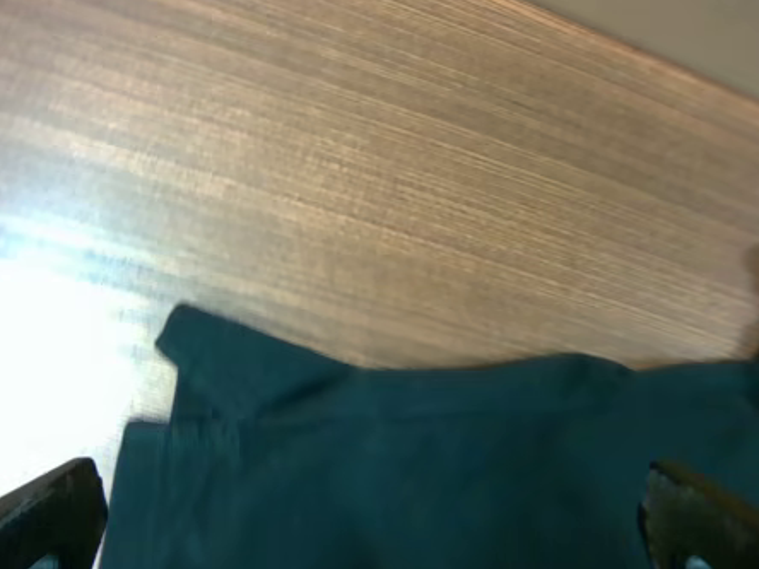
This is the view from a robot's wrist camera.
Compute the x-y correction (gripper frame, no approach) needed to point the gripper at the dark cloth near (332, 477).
2.0 centimeters left, then 11.5 centimeters down.
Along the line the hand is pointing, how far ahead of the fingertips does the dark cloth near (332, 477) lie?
11.8 centimeters.
